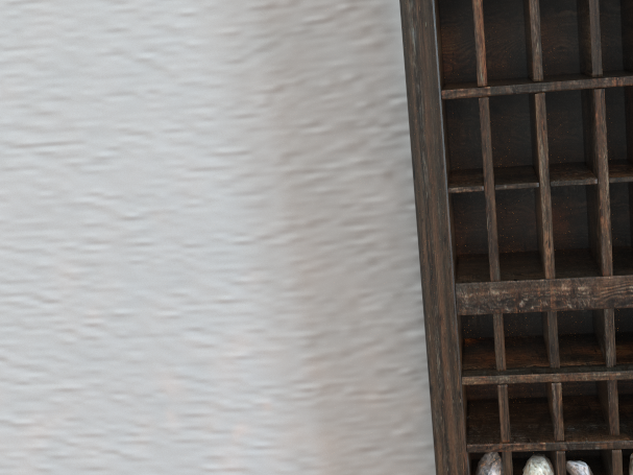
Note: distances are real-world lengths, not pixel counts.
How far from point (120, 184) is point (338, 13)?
0.47ft

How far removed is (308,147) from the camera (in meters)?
0.47

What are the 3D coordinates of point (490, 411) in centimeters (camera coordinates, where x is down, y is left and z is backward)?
(8, -8, -45)

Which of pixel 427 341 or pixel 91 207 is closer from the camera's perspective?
pixel 427 341

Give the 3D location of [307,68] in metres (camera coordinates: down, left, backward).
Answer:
(-0.08, 0.00, -0.46)

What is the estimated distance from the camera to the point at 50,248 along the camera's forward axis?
500 millimetres

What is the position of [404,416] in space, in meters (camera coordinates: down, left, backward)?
(0.09, -0.05, -0.48)

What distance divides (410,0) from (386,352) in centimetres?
19

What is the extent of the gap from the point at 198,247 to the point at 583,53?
0.22 metres

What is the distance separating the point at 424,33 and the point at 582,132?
99 millimetres

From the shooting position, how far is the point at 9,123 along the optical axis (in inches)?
19.4

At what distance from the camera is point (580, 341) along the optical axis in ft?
1.43

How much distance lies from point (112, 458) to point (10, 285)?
4.2 inches

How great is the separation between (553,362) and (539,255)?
0.05 m

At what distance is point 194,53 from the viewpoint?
0.47 m

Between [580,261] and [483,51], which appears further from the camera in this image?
[580,261]

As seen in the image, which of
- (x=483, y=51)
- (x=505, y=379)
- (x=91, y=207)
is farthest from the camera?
(x=91, y=207)

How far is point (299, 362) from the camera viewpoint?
1.60 feet

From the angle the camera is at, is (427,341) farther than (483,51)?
Yes

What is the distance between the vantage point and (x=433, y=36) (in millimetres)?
378

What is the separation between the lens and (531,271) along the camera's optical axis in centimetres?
41

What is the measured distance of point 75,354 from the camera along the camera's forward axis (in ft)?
1.66

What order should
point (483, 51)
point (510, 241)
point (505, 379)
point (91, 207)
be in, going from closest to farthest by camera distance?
point (483, 51)
point (505, 379)
point (510, 241)
point (91, 207)
